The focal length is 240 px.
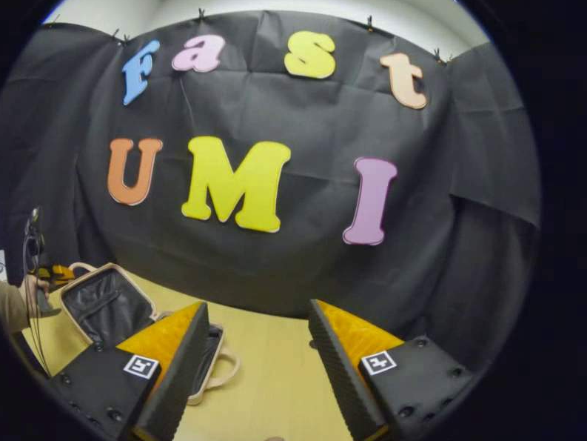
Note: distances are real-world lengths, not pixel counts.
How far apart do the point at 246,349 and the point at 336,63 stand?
3.695ft

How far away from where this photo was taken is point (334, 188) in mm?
750

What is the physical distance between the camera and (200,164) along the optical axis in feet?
2.471

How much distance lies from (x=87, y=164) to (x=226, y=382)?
1160 millimetres

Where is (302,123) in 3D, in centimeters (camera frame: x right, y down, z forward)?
(3.8, -35.2, 72.6)

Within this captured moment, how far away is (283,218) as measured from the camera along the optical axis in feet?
2.567

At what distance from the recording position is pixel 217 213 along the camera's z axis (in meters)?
0.783

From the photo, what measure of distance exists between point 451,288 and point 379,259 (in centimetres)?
42.2

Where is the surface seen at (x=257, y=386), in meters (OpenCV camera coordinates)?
(-0.072, 0.504, 0.501)

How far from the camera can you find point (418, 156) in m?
0.726

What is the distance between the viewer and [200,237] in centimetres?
80.5

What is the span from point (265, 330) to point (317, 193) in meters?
0.559

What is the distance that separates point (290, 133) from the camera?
73.2 cm

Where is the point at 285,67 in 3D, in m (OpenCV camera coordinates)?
(-0.002, -0.603, 0.690)

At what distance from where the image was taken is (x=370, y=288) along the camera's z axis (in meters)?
0.833

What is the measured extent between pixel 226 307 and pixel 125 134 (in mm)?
904

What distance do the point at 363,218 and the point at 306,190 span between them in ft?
0.691

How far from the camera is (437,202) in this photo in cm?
78.2
